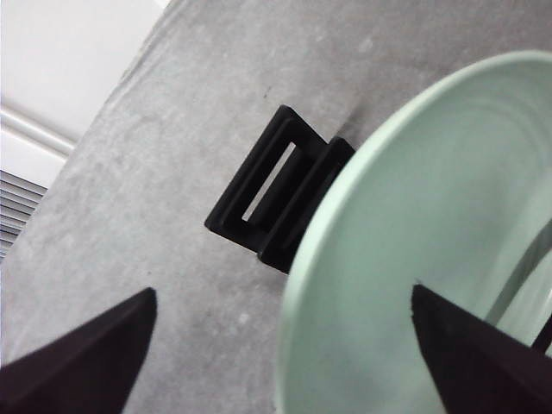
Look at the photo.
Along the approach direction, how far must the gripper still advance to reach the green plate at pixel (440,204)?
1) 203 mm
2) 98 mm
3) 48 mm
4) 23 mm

3

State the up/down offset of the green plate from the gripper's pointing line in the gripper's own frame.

Up by 14 mm

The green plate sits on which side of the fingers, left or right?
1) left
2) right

2

